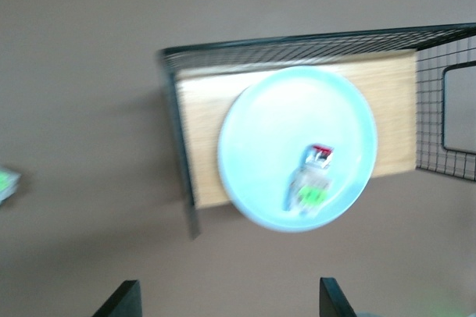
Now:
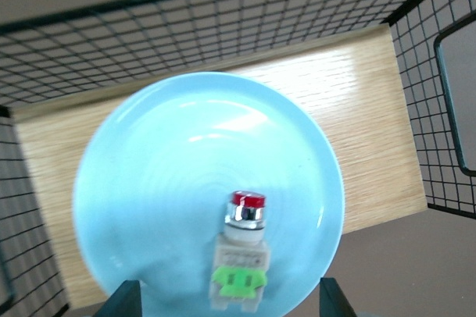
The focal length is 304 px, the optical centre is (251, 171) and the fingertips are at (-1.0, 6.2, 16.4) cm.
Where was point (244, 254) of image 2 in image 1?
[318, 181]
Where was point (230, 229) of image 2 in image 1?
[311, 166]
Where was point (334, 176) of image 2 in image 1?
[371, 141]
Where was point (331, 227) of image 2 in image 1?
[363, 172]
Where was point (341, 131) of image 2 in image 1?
[376, 114]
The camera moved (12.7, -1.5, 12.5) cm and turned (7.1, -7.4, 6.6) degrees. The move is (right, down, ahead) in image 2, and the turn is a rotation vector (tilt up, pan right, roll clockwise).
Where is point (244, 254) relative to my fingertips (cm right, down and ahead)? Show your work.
In image 1: (318, 181)
Lens distortion: small
With the camera's turn undone = (318, 181) rotated by (-7.1, 7.4, -6.6) degrees = (365, 210)
Shift in x = 365 - 244 = 121 px
Pixels from centre = 365 - 251 = 114 px
Depth = (focal length * move right - pixels from centre * move ahead) / shift = (304 * 12.7 - 114 * 12.5) / 121 = (3860.8 - 1425) / 121 = 2435.8 / 121 = 20.1 cm
Right of the camera = (x - centre x) * depth / focal length = (244 - 251) * 20.1 / 304 = -0.5 cm
Down from the camera = (y - centre y) * depth / focal length = (254 - 171) * 20.1 / 304 = 5.5 cm
Offset = (right, down, depth) - fingertips = (-0.5, 5.5, 20.1) - (-1.0, 6.2, 16.4) = (0.5, -0.7, 3.7) cm
Is that point where the fingertips would close? no
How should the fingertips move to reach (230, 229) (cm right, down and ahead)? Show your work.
In image 1: (311, 166)
Lens distortion: small
With the camera's turn undone = (311, 166) rotated by (-7.1, 7.4, -6.6) degrees = (355, 195)
Shift in x = 355 - 230 = 125 px
Pixels from centre = 355 - 251 = 104 px
Depth = (focal length * move right - pixels from centre * move ahead) / shift = (304 * 12.7 - 104 * 12.5) / 125 = (3860.8 - 1300) / 125 = 2560.8 / 125 = 20.5 cm
Right of the camera = (x - centre x) * depth / focal length = (230 - 251) * 20.5 / 304 = -1.4 cm
Down from the camera = (y - centre y) * depth / focal length = (229 - 171) * 20.5 / 304 = 3.9 cm
Offset = (right, down, depth) - fingertips = (-1.4, 3.9, 20.5) - (-1.0, 6.2, 16.4) = (-0.4, -2.3, 4.1) cm
Is that point where the fingertips would close? no
